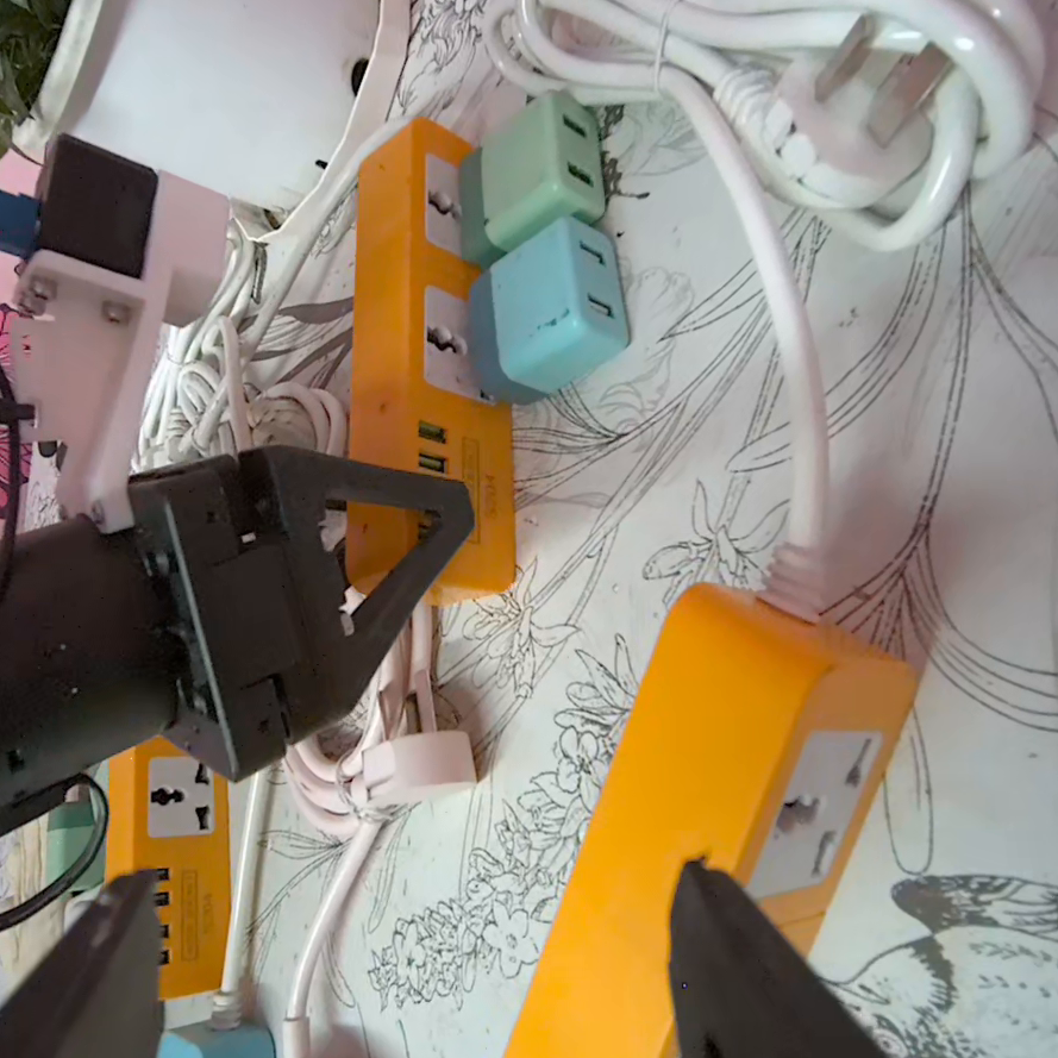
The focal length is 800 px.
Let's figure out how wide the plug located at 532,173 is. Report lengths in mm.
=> 49
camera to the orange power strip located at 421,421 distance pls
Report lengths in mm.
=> 253
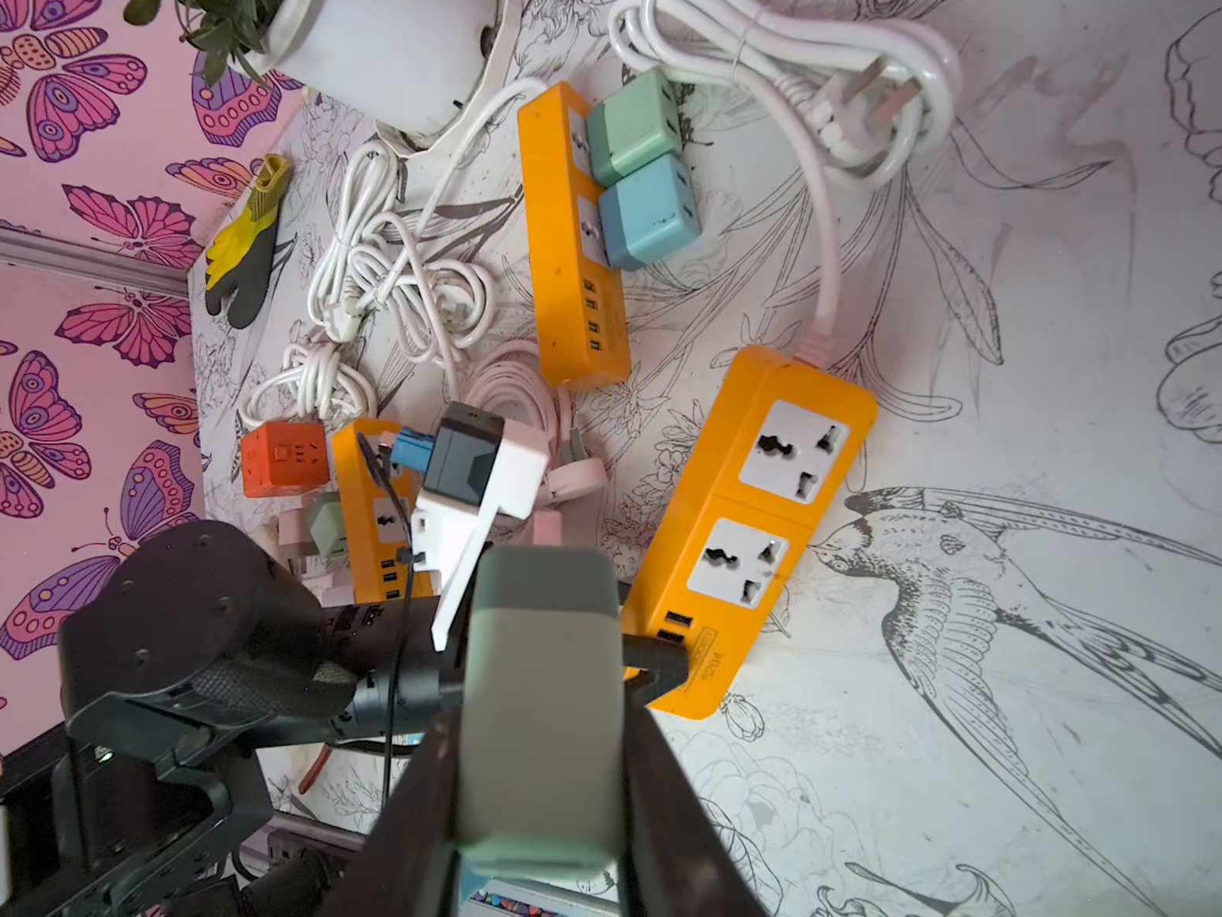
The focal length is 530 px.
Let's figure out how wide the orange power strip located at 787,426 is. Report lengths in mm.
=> 57
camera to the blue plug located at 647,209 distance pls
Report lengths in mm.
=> 277
